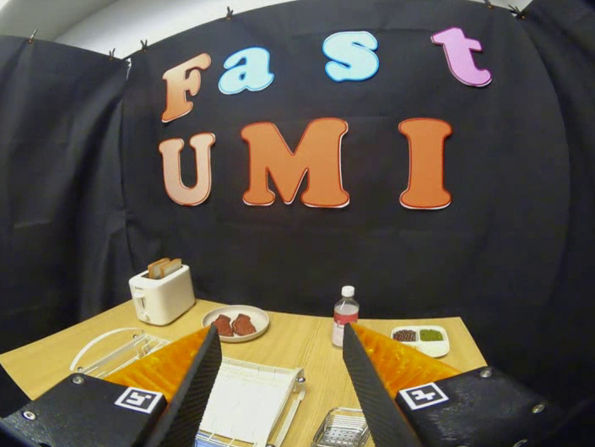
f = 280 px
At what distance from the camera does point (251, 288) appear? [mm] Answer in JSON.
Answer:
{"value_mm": 945}
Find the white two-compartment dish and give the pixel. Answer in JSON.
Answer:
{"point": [420, 338]}
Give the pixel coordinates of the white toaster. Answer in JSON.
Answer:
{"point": [161, 293]}
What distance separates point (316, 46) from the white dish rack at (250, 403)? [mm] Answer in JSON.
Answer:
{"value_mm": 1091}
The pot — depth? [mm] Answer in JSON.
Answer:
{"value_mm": null}
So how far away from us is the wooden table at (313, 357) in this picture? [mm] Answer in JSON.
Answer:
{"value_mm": 579}
